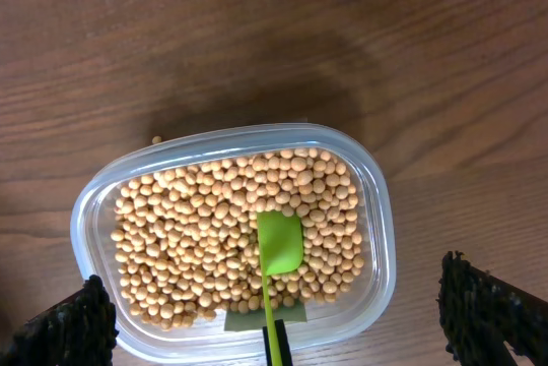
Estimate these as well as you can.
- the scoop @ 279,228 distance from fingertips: 8.5 cm
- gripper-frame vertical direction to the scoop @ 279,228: down
